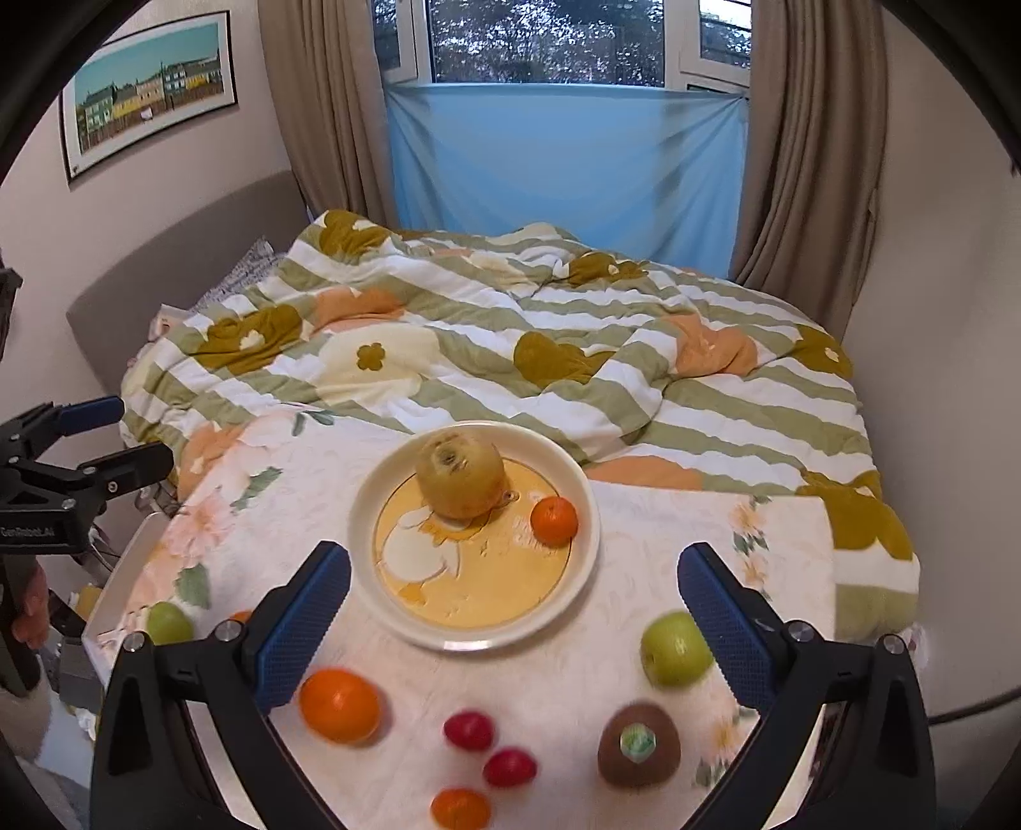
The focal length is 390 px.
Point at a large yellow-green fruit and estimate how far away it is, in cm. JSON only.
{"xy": [460, 473], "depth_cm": 28.5}
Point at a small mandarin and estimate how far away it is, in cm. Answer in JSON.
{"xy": [554, 521], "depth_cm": 28.7}
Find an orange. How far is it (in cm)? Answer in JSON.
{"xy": [340, 706], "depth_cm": 18.7}
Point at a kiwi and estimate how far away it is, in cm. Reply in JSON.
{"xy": [639, 744], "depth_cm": 16.7}
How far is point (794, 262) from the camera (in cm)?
94.5
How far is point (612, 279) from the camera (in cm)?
97.2
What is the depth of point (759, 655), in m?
0.06
